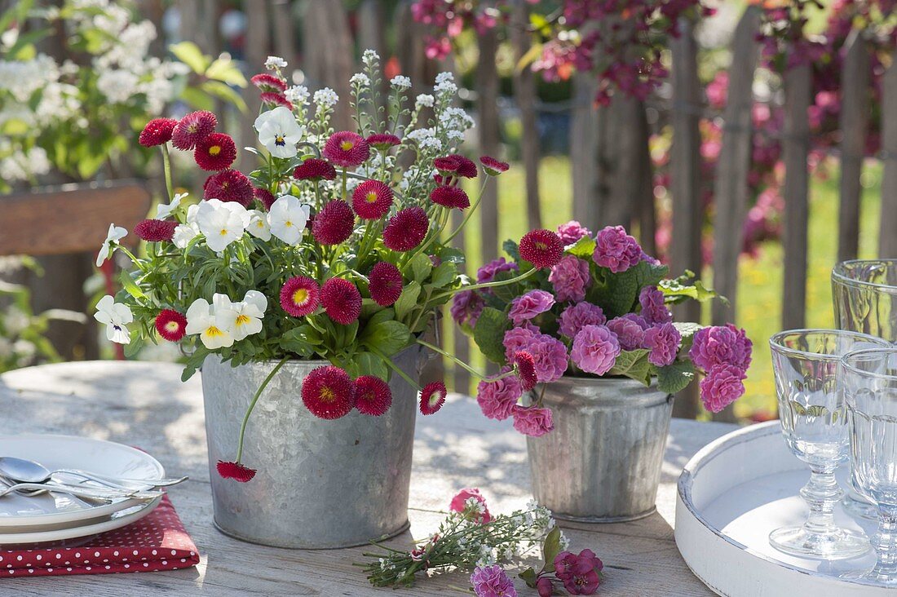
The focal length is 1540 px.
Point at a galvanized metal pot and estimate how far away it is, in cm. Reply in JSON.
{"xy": [307, 459], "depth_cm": 111.7}
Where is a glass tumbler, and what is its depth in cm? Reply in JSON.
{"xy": [816, 434], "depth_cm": 106.8}
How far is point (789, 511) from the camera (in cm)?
118.0
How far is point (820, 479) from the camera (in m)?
1.09
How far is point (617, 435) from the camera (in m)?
1.17
